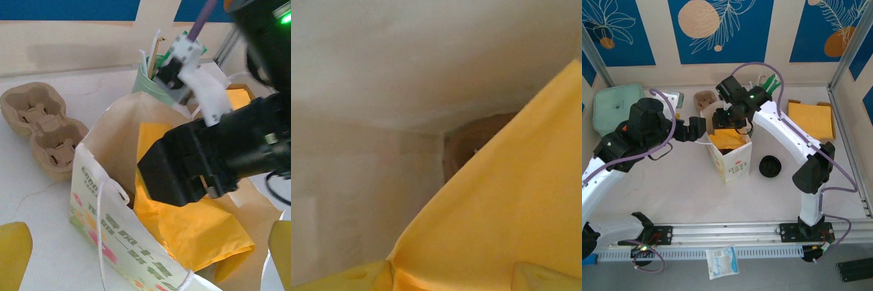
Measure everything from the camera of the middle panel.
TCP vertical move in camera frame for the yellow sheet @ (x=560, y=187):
Up
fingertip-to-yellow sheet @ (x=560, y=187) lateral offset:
Right: 33 millimeters
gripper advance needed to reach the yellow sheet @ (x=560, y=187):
10 millimeters
